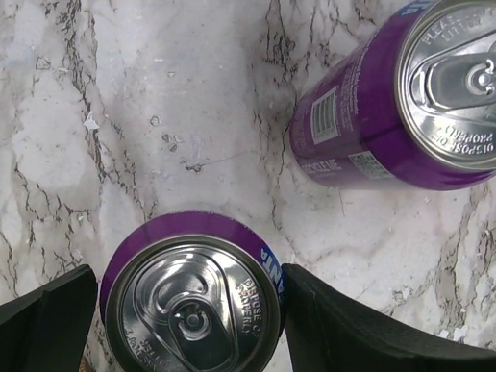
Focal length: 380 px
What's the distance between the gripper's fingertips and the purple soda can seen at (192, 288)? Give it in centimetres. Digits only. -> 3.5
